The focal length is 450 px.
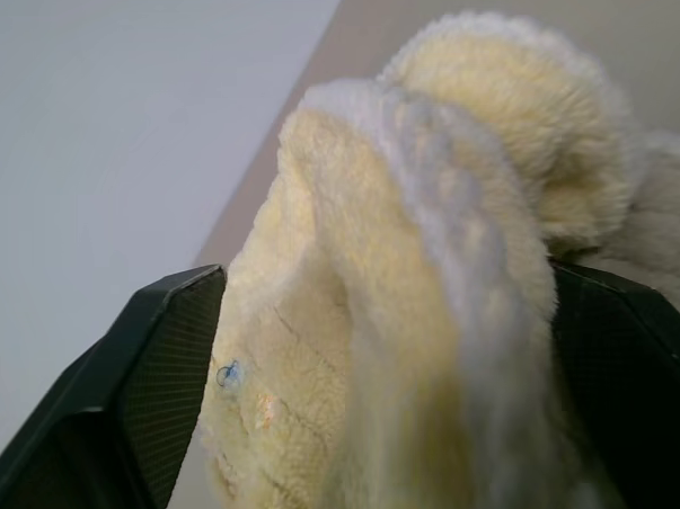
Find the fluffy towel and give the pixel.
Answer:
(458, 203)

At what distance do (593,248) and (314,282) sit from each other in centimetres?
6.1

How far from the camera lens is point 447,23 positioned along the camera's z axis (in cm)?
9.1

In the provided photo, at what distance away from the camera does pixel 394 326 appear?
0.220 feet

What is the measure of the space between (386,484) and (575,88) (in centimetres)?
7.5

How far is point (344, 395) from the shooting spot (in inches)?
3.60

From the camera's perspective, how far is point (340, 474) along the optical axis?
82 mm

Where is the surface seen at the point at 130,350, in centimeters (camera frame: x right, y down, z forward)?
(-3.1, 1.4, 6.5)

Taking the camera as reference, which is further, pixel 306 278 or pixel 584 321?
pixel 306 278

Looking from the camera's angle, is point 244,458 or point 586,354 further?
point 244,458

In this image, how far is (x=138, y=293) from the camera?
0.255 ft

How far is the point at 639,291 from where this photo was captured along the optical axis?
0.07m

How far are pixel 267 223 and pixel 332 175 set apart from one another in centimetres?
6.4

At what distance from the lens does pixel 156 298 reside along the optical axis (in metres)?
0.07

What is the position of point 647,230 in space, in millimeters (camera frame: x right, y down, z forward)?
(66, -5, 94)

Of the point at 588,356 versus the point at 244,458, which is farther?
the point at 244,458

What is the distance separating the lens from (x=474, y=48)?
0.279ft

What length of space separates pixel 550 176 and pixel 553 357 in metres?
0.03
